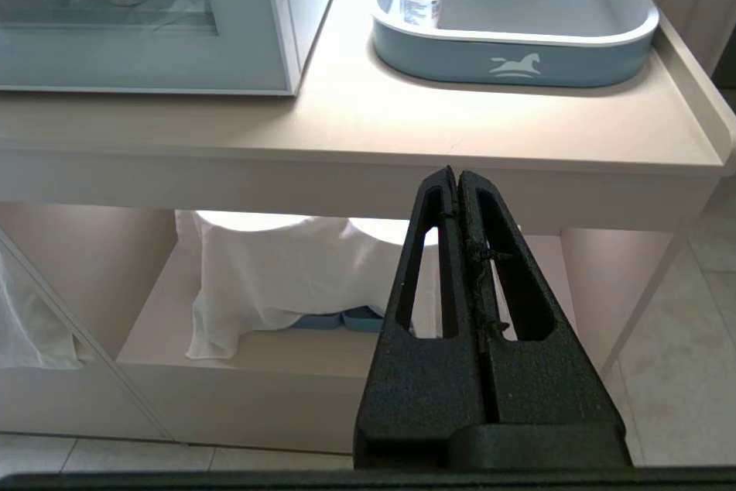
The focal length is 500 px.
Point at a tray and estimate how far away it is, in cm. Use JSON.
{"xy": [549, 19], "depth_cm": 68.9}
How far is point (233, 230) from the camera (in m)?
0.756
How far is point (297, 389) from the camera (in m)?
0.895
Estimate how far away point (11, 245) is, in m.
0.649
